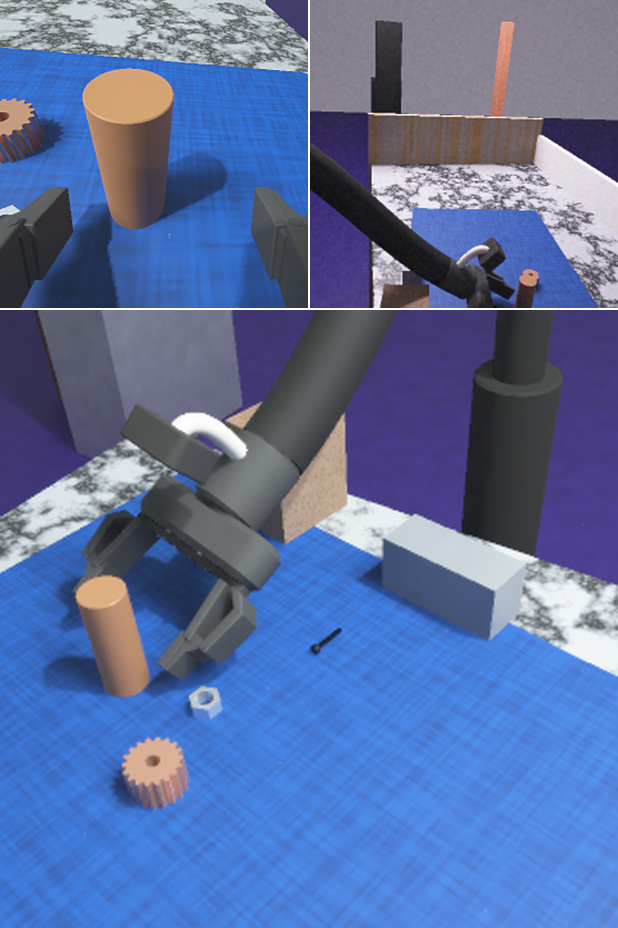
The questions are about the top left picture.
* **distance from fingertips to the gear at (7, 133):** 4 in
